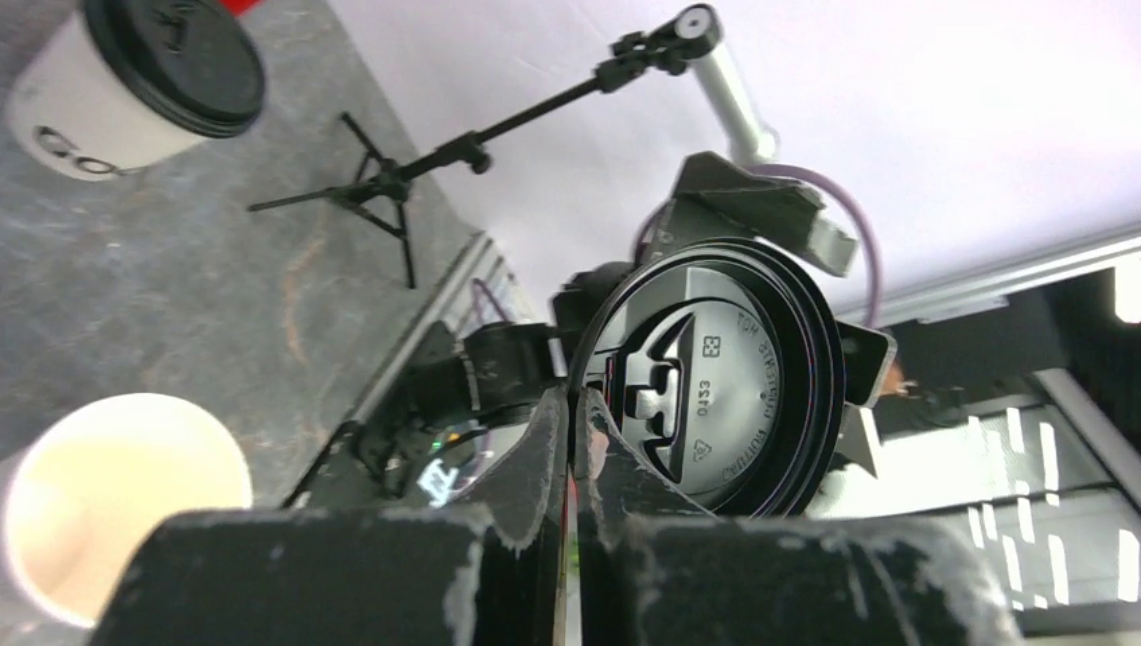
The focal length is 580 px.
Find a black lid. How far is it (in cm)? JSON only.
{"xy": [176, 47], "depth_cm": 29.2}
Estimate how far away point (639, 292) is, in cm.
15.5
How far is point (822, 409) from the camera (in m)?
0.173
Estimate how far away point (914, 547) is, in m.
0.032
